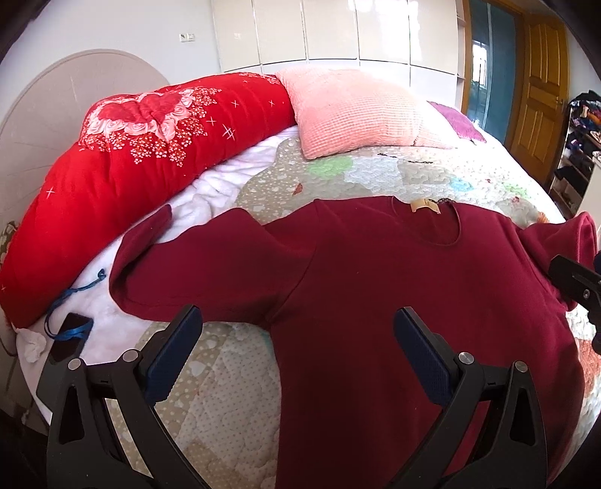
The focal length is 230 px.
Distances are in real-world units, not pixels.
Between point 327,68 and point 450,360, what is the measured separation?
0.64 m

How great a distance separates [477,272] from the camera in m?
0.21

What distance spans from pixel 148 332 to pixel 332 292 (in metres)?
0.20

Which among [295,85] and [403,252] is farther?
[295,85]

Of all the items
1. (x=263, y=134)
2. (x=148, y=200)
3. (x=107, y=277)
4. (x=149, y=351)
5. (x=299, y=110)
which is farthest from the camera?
(x=263, y=134)

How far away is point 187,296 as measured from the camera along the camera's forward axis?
0.22m

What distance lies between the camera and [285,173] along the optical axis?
1.340ft

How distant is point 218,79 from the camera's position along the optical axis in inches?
19.16

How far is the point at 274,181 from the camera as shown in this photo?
39.4 cm

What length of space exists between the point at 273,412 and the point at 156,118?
46.8cm

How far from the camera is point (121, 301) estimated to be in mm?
224

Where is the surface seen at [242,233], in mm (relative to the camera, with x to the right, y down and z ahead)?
(-59, -14, 247)

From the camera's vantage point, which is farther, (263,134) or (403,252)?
(263,134)

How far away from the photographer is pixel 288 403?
0.481 ft

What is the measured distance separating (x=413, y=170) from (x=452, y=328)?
1.025 feet

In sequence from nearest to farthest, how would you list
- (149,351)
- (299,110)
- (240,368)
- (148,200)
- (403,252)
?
1. (149,351)
2. (240,368)
3. (403,252)
4. (148,200)
5. (299,110)

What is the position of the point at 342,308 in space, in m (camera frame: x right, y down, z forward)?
(0.038, 0.053, 0.191)

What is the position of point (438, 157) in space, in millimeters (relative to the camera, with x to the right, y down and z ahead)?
(318, -198, 423)

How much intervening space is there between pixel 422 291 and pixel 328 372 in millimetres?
122

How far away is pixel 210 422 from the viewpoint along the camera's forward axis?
0.14 m

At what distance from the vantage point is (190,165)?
37.6 cm

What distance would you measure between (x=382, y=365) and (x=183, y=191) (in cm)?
44.1
